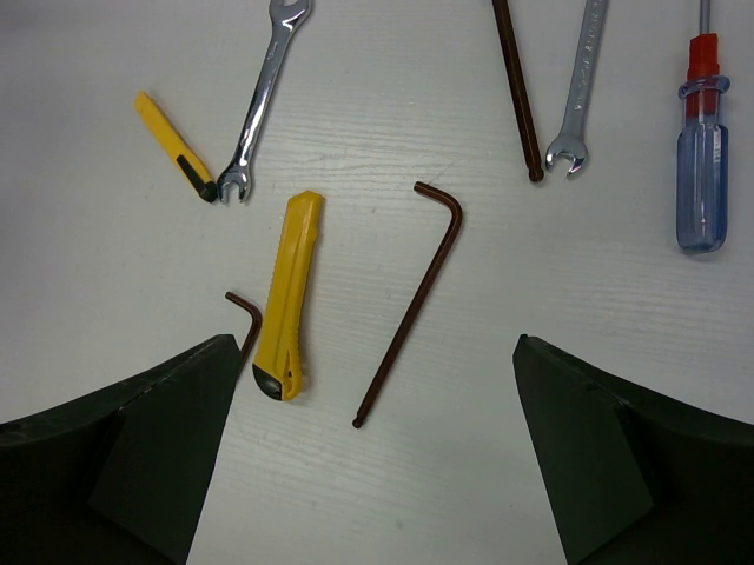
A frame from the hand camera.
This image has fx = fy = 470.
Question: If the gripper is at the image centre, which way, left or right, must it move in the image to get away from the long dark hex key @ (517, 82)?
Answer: Left

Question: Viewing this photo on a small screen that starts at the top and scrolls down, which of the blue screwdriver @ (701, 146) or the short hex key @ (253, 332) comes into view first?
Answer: The blue screwdriver

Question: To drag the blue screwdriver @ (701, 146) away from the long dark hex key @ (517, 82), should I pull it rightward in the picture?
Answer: Yes

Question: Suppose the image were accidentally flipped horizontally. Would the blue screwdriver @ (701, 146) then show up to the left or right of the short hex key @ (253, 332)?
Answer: Left

